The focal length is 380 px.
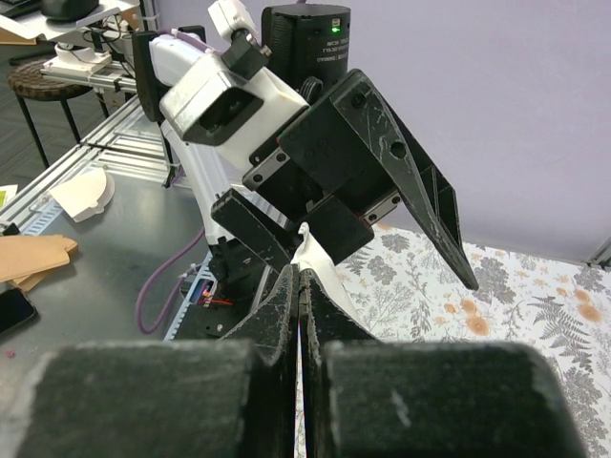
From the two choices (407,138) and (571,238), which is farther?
(571,238)

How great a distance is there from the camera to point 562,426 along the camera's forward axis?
0.030 metres

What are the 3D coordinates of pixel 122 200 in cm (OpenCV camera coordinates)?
(-40.4, -6.6, 83.0)

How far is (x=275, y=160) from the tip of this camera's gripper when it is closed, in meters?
0.100

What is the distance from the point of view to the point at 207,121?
0.642 feet

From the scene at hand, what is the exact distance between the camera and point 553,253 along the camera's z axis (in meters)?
0.877

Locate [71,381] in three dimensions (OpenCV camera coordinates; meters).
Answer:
(-0.020, 0.013, 0.032)

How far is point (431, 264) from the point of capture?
0.768m

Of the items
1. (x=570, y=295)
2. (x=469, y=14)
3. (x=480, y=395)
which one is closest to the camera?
(x=480, y=395)

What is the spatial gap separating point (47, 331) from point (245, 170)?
21.89 inches

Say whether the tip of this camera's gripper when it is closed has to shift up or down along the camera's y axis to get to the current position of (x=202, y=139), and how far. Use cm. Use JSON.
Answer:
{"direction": "up", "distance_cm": 6.8}

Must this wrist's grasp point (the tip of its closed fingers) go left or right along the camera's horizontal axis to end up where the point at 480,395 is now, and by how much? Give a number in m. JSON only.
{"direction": "right", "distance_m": 0.017}

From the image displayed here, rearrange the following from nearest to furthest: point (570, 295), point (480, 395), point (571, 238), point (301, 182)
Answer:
point (480, 395)
point (301, 182)
point (570, 295)
point (571, 238)

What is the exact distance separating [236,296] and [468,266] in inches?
19.90

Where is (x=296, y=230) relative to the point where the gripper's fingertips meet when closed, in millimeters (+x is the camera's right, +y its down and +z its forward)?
(-3, -18, 97)

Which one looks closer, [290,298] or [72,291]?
[290,298]

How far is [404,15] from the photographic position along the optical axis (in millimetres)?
607

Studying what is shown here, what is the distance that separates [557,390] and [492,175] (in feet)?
2.746

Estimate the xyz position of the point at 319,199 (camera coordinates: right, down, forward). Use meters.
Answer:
(0.010, -0.020, 0.249)

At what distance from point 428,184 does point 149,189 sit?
0.780 metres

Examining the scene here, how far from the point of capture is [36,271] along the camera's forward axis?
2.144 feet

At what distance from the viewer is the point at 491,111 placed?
68.5 cm

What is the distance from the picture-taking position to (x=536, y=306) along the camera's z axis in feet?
2.337

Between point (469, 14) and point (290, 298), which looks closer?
point (290, 298)

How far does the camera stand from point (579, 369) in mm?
624

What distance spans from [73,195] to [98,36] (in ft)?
1.057

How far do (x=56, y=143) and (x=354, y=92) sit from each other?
8.582ft
